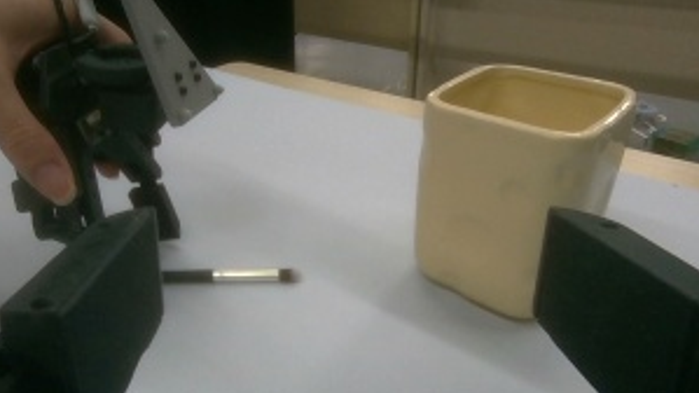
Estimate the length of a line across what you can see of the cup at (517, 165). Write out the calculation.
Real size ≈ 13.4 cm
Endpoints: (489, 308), (537, 70)
Size in the image = √((537 - 489)² + (308 - 70)²) = 243 px
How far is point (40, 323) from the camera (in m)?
0.061
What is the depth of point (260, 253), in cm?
33.6
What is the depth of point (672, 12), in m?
1.282
